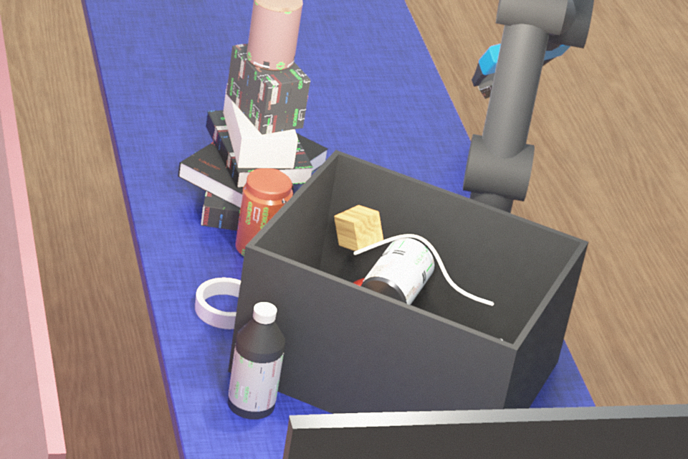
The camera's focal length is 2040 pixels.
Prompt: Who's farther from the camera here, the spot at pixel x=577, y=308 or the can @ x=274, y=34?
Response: the spot at pixel x=577, y=308

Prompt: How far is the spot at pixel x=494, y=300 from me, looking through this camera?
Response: 301 cm

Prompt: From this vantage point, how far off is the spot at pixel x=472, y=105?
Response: 534 cm

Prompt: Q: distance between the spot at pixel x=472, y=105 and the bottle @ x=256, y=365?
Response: 266 cm

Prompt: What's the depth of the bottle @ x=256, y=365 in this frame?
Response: 277 cm

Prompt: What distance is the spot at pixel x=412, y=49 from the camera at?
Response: 375 cm

